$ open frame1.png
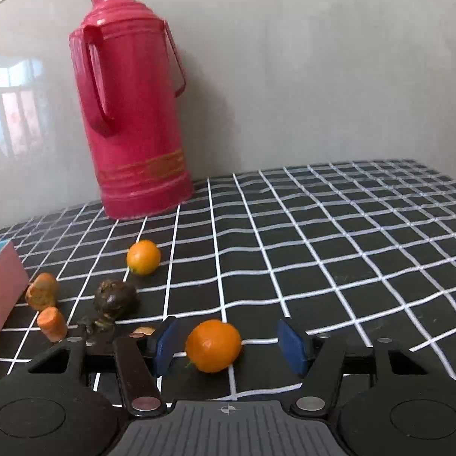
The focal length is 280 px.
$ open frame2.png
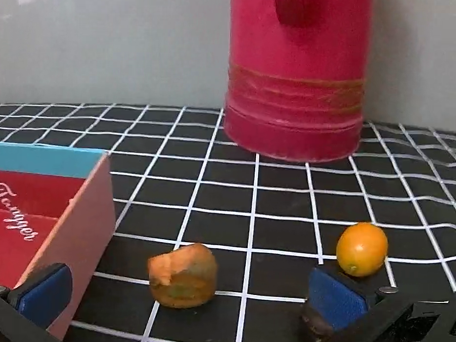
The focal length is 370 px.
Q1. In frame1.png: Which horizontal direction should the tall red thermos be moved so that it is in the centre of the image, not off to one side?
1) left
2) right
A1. 2

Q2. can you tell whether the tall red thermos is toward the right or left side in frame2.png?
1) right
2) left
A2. 1

